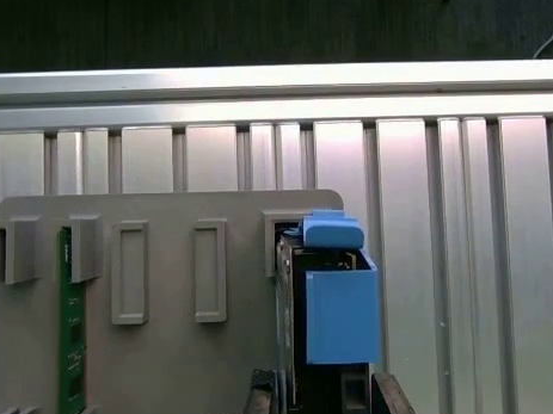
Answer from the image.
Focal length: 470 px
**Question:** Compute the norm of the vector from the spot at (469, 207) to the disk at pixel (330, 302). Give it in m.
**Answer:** About 0.199 metres.

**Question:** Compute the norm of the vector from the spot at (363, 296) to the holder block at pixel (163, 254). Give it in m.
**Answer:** About 0.177 metres.

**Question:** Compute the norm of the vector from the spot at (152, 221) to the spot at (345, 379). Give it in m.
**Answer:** About 0.181 metres.

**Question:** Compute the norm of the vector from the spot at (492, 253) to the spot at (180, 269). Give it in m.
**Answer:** About 0.193 metres.

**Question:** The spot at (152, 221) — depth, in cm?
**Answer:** About 28.3 centimetres.

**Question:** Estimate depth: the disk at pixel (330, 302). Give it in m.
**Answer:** About 0.129 metres.

